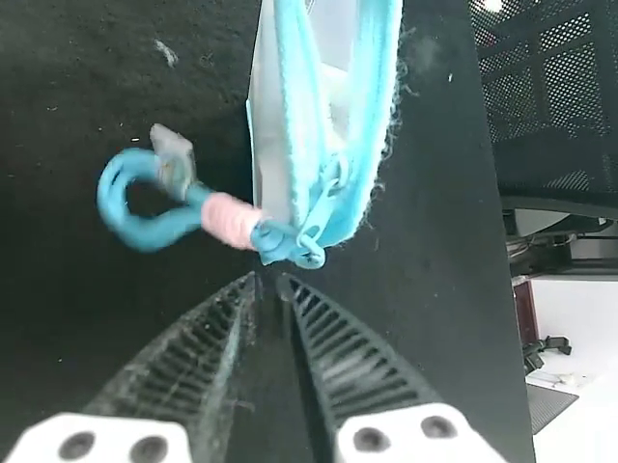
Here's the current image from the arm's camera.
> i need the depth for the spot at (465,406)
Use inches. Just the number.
16.6
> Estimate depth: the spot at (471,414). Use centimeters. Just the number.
42.5
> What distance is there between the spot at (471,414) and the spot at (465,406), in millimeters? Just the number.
12
